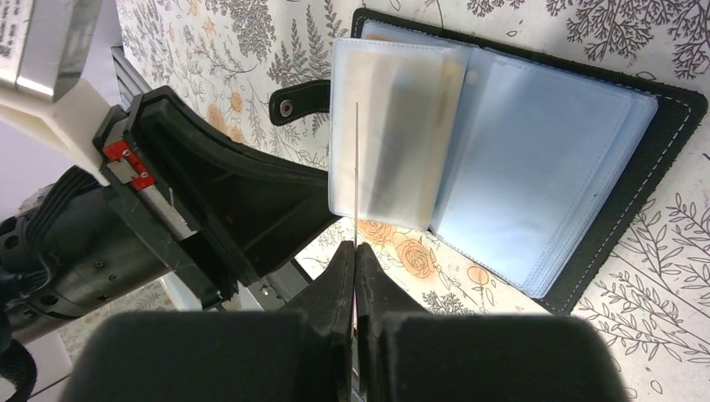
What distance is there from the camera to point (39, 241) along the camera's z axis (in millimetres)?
150

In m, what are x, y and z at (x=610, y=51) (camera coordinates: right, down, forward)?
(0.089, -0.054, 0.127)

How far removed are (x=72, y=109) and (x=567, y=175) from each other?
18.9cm

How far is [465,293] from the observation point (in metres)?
0.211

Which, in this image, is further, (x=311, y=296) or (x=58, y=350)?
(x=58, y=350)

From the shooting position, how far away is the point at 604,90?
0.125 metres

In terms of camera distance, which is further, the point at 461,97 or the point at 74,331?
the point at 74,331

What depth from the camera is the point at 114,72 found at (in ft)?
1.835

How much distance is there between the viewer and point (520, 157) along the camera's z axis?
153 mm

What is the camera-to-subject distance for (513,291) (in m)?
0.188

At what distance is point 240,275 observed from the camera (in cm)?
18.8

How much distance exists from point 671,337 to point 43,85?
9.72 inches

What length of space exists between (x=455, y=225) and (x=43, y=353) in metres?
2.391

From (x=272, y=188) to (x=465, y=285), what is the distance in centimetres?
12.1

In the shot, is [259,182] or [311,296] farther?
[259,182]

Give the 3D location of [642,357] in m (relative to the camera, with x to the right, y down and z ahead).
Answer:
(0.122, 0.065, 0.154)

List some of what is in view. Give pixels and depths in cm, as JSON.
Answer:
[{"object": "open card holder", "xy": [536, 167], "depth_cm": 14.9}]

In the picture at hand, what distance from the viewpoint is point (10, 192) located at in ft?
1.814
